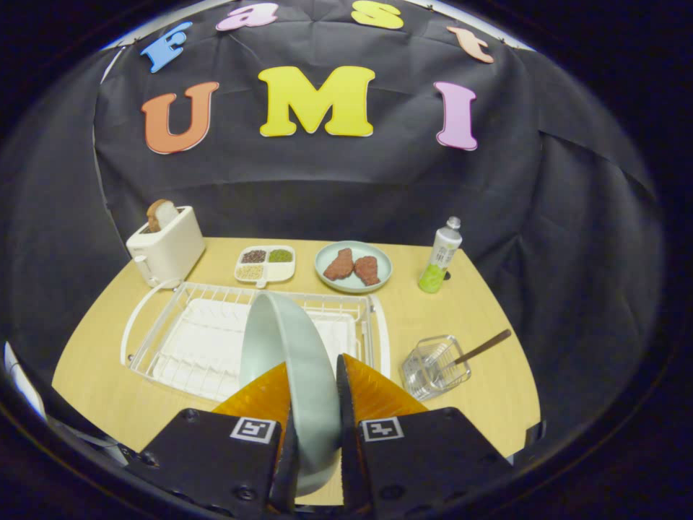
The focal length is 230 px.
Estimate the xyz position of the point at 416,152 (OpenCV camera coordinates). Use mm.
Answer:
(246, -417, 684)

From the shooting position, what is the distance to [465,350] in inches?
16.57

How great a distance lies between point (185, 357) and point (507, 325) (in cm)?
74.2

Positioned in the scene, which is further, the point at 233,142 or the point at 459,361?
the point at 233,142

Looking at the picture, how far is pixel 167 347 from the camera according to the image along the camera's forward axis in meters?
0.327

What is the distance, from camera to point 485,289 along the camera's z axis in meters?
0.605

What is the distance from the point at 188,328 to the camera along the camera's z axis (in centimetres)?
37.7

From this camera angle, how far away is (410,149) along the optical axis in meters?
0.681

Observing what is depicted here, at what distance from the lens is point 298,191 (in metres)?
0.749

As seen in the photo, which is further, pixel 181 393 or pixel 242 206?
pixel 242 206

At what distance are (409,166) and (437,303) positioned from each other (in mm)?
517

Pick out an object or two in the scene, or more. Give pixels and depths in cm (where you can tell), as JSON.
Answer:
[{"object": "white dish rack", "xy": [200, 339], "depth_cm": 36.3}, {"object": "desk", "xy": [474, 318], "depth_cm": 50.5}, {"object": "wire basket", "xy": [431, 368]}]

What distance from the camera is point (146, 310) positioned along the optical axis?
0.401 meters

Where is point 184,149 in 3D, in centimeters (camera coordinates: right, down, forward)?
(-54.0, -44.9, 56.1)

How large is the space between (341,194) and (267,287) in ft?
1.458

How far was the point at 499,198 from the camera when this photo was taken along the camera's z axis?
0.762m

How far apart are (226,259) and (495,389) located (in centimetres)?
78.8

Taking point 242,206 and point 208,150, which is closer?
point 208,150
